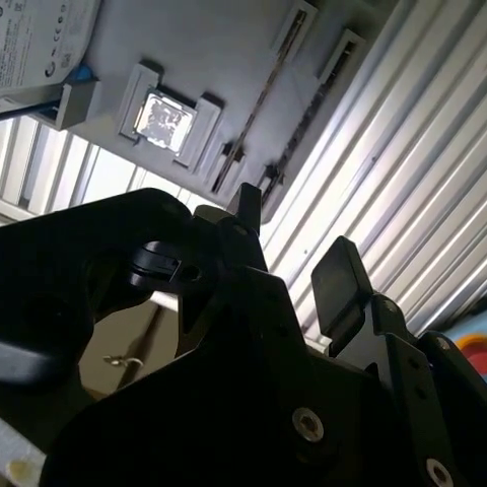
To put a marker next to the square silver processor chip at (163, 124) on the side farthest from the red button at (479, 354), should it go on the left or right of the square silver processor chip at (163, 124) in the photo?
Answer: left
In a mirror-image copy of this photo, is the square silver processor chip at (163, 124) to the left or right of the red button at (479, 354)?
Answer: right
